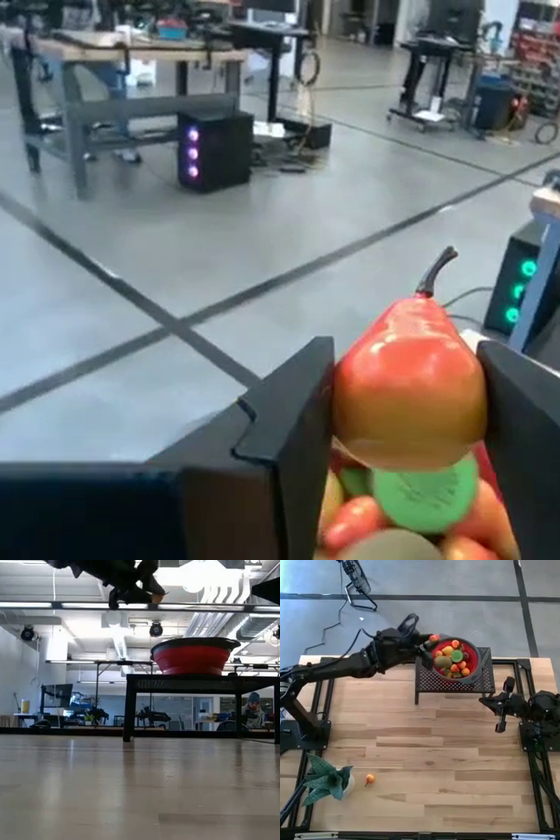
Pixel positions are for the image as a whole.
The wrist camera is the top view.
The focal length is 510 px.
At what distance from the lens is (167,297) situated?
2.312 metres

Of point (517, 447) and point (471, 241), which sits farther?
point (471, 241)

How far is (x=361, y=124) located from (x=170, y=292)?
373.6 cm

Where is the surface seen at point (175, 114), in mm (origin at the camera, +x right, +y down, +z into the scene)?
(-648, -1050, 3346)

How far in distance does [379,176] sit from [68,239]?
2343mm

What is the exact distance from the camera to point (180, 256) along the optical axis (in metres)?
2.649

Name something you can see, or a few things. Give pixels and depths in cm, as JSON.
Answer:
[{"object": "red-orange toy fruit", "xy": [409, 381], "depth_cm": 8.4}, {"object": "kiwi slice", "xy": [424, 496], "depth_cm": 22.3}]

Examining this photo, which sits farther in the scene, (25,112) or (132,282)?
(25,112)

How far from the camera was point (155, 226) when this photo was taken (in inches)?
115.58

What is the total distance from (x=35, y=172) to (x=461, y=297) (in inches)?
108.93

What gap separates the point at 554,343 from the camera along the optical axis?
1.952m

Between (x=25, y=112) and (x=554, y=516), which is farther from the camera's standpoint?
(x=25, y=112)

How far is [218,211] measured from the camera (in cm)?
315.1

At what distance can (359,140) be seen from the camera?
4.895 meters

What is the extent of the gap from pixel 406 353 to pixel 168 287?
7.747 ft

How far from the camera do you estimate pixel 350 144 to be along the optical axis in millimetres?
4747

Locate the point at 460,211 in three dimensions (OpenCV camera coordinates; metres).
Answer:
(1.284, -0.485, 3.457)

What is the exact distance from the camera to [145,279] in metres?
2.433
